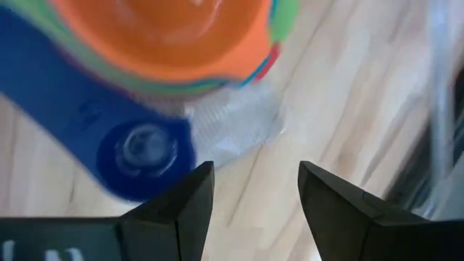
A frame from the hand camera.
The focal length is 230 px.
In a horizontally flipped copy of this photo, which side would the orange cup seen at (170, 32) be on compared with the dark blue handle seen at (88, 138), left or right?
left
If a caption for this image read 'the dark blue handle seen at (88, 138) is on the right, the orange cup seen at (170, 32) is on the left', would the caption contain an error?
yes
